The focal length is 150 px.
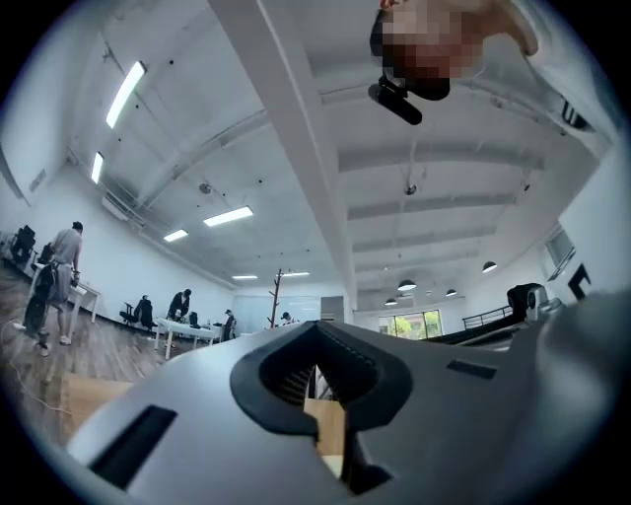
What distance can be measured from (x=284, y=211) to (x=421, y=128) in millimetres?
3384

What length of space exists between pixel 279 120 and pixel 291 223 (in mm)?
3346

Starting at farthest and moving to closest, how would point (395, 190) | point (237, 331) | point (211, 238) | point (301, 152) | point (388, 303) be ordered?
1. point (388, 303)
2. point (237, 331)
3. point (211, 238)
4. point (395, 190)
5. point (301, 152)

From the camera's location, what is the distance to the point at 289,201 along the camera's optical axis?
133.53 inches

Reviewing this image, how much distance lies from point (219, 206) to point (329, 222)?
3316 mm

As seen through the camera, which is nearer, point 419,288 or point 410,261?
point 410,261

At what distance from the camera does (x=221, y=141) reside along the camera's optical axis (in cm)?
192.5

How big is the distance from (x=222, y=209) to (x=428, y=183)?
5127mm

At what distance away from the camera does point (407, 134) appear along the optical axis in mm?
1928

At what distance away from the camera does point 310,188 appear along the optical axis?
124.0 centimetres

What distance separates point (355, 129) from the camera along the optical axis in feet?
6.511

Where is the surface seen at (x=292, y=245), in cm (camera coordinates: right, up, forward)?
(-76.8, 16.2, 503.6)

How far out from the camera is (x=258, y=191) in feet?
10.197

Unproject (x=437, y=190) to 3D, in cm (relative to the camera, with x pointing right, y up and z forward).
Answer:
(295.8, 142.7, 285.7)

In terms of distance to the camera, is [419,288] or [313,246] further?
[419,288]

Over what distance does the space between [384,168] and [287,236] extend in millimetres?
3241

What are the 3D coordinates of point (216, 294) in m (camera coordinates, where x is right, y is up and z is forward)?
(-4.548, -2.069, 6.005)

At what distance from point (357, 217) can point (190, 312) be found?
22.698 feet

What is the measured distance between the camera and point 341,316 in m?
5.382

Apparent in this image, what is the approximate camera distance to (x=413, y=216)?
3648 mm

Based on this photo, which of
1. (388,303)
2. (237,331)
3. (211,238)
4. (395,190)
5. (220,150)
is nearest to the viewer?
(220,150)

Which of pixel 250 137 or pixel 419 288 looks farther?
pixel 419 288

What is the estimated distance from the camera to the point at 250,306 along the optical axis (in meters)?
6.065
